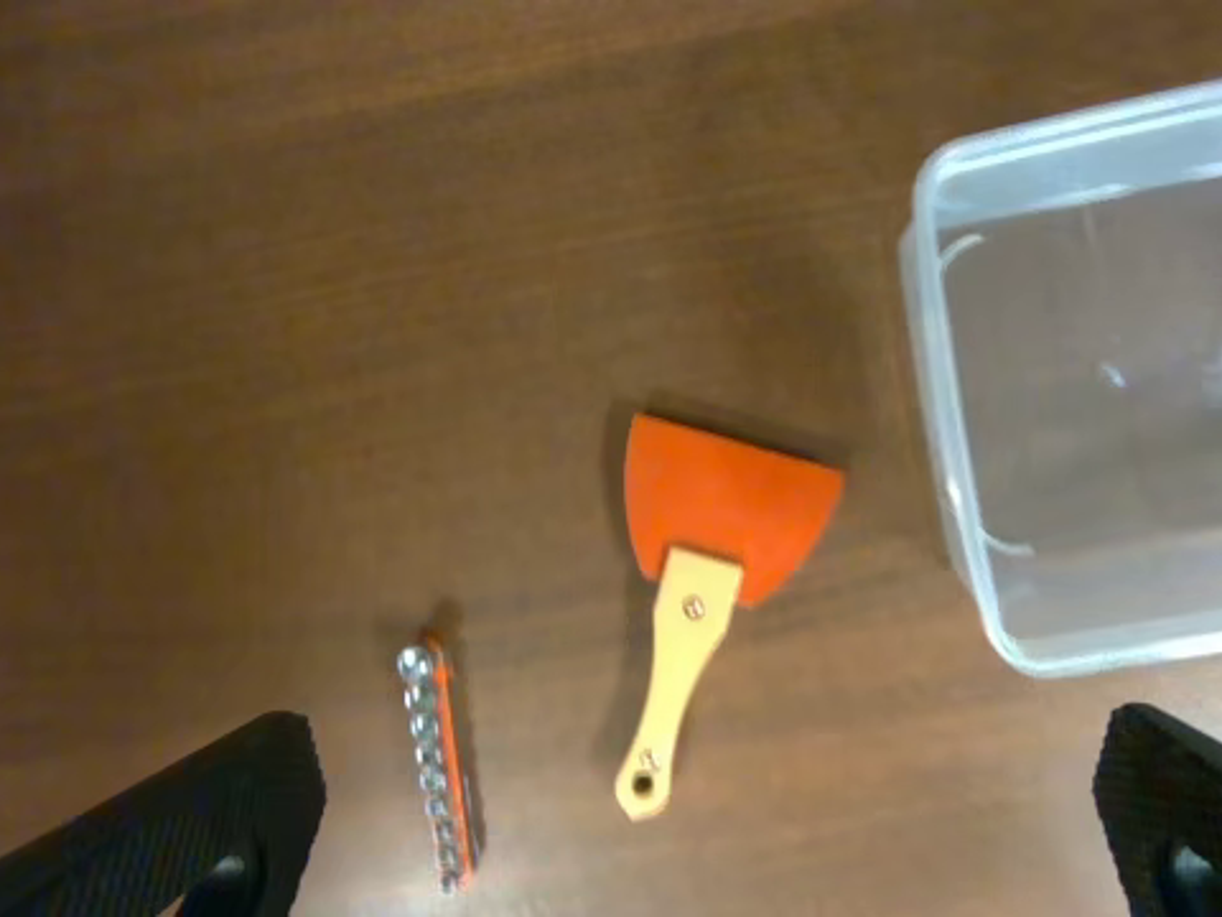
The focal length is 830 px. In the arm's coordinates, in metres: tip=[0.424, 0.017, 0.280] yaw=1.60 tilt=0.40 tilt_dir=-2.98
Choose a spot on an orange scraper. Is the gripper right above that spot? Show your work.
Orange scraper: at (731, 505)
Where the gripper would land: (748, 501)
Offset right in the picture ≈ -0.008 m
Offset up in the picture ≈ -0.002 m
Picture right, in the arm's axes = (cos(yaw), sin(yaw)) = (cos(1.60), sin(1.60)) = (-0.029, 1.000)
Picture up, in the arm's axes = (-sin(yaw), cos(yaw)) = (-1.000, -0.029)
Move = offset right · picture right + offset up · picture up = -0.008 · (-0.029, 1.000) + (-0.002) · (-1.000, -0.029) = (0.002, -0.008) m
Target = tip + move = (0.424, 0.017) + (0.002, -0.008) = (0.426, 0.009) m
Length of the move = √(0.002² + (-0.008)²) = 0.008 m
Lined up (within 0.02 m)? 0.008 < 0.02, so yes
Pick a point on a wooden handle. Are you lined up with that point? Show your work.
Wooden handle: at (698, 587)
Where the gripper would land: (748, 501)
Offset right in the picture ≈ -0.022 m
Offset up in the picture ≈ -0.038 m
Picture right, in the arm's axes = (cos(yaw), sin(yaw)) = (cos(1.60), sin(1.60)) = (-0.029, 1.000)
Picture up, in the arm's axes = (-sin(yaw), cos(yaw)) = (-1.000, -0.029)
Move = offset right · picture right + offset up · picture up = -0.022 · (-0.029, 1.000) + (-0.038) · (-1.000, -0.029) = (0.039, -0.021) m
Target = tip + move = (0.424, 0.017) + (0.039, -0.021) = (0.463, -0.004) m
Length of the move = √(0.039² + (-0.021)²) = 0.044 m
Lined up (within 0.02 m)? 0.044 ≥ 0.02, so no
